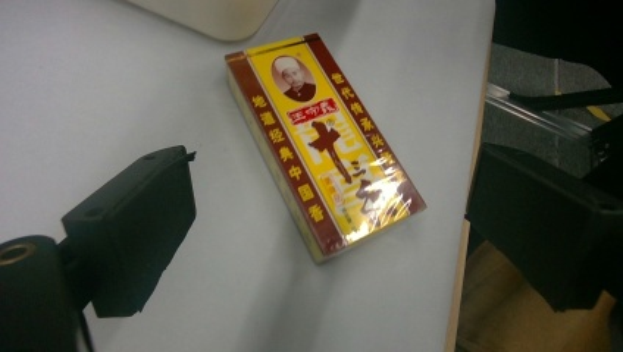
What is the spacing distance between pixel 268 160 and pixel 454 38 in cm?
18.9

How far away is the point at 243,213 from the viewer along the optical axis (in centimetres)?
16.2

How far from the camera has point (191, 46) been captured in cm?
20.0

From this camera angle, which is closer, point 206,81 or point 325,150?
point 325,150

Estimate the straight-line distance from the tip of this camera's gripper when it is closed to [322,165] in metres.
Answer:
0.048

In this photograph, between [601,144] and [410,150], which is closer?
[410,150]

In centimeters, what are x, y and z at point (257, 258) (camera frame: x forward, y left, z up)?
(15.5, 2.6, -4.0)

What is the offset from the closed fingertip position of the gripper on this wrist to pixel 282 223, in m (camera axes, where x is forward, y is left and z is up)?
(0.057, 0.019, -0.029)

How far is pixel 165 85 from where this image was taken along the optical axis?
0.605ft

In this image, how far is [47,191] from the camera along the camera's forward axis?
0.490 feet

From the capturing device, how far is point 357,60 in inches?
8.72

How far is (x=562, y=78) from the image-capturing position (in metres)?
1.398

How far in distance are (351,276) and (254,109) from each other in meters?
0.097

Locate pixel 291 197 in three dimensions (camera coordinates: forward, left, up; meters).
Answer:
(0.151, 0.009, -0.010)

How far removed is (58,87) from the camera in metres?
0.172

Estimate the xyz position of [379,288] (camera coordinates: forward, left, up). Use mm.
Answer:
(160, -34, -56)

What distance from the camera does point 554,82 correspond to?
137.5 centimetres

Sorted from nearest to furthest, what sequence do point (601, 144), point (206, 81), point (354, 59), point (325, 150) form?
point (325, 150) → point (206, 81) → point (354, 59) → point (601, 144)

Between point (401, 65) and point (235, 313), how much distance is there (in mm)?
192

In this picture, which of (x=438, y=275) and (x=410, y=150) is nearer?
(x=438, y=275)

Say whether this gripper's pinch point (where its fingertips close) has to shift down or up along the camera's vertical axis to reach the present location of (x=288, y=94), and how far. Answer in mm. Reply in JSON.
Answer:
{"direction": "up", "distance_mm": 39}

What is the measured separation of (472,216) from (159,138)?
0.155 meters

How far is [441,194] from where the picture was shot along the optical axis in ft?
0.622

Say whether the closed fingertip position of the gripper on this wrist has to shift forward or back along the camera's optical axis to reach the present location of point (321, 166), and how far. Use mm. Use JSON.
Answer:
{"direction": "forward", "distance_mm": 47}

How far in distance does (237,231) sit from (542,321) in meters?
0.166

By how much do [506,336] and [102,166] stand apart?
0.226 m

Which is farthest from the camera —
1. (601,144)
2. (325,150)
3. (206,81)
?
(601,144)
